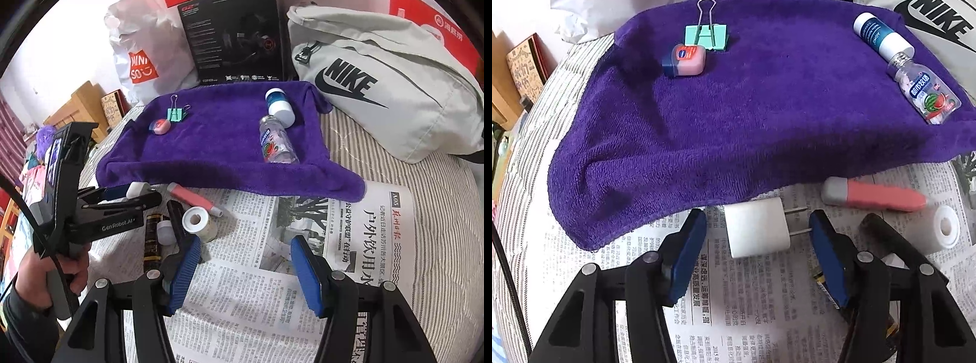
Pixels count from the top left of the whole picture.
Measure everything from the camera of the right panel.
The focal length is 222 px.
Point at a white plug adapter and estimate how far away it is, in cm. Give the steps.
Pixel: (757, 227)
Edge pixels: (762, 198), (771, 252)
Apparent span = √((771 − 762)² + (252 − 198)²) = 55 px
Real span ≈ 2.7 cm
Distance = focal length × real span ÷ apparent span = 222 × 2.7 ÷ 55 = 10.9 cm
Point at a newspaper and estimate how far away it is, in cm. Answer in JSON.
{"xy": [760, 296], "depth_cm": 10.3}
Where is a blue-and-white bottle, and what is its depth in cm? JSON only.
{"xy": [882, 36], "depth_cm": 18.8}
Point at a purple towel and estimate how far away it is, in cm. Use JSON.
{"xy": [760, 109], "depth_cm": 15.8}
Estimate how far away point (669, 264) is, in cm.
7.1
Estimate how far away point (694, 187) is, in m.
0.112
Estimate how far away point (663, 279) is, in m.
0.066
